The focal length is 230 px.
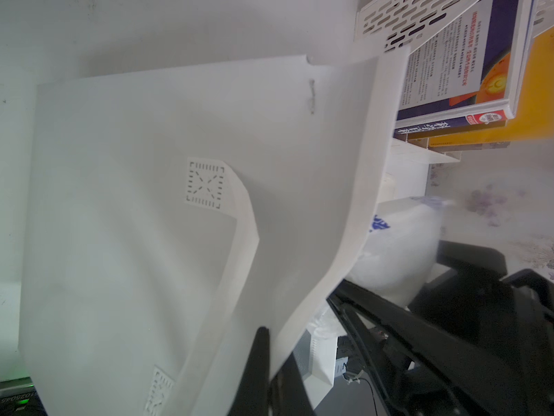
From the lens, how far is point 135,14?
11.85 inches

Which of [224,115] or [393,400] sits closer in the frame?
[224,115]

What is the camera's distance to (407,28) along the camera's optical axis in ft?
1.35

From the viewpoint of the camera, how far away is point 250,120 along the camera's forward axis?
0.306ft

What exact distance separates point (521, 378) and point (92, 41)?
45.2 centimetres

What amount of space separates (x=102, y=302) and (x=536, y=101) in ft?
2.30

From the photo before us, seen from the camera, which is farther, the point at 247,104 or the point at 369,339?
the point at 369,339

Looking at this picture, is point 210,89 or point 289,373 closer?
point 289,373

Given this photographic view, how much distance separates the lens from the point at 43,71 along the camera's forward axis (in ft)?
0.85

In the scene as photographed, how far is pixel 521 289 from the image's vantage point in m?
0.12

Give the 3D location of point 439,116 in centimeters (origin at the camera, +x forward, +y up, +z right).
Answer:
(37.6, 13.7, 26.0)

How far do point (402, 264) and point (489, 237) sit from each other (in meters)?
0.76

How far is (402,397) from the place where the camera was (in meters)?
0.12

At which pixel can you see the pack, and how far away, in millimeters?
[400, 252], 119 millimeters

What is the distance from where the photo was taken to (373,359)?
129 mm

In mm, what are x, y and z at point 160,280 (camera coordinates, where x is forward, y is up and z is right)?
(124, -36, -62)

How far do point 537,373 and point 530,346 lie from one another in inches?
0.41

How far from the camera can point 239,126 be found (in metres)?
0.10
